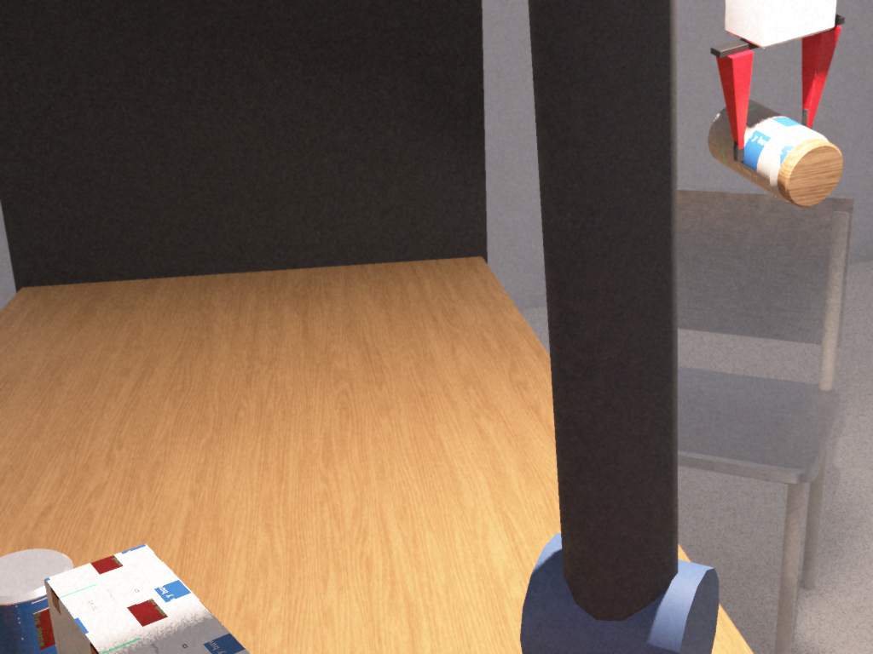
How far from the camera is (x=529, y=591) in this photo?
0.692m

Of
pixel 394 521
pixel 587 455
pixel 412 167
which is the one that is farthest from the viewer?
pixel 412 167

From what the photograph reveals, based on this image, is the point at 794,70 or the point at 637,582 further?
the point at 794,70

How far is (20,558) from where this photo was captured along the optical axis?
793mm

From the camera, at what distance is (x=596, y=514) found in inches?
24.79

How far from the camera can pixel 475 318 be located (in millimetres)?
1671

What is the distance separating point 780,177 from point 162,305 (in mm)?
1216

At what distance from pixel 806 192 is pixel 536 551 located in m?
0.412

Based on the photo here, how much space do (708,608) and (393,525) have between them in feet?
1.357

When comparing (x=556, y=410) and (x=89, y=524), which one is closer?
(x=556, y=410)

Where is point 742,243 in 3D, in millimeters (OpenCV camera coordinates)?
(610, -166, 2038)

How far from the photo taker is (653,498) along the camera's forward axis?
62.4 cm

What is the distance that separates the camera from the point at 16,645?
75.2cm

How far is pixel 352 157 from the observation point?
195.6 centimetres

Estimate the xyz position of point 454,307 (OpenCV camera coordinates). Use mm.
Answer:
(31, -32, 1732)

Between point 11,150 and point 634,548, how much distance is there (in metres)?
1.599

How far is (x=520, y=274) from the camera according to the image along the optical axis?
4.079m
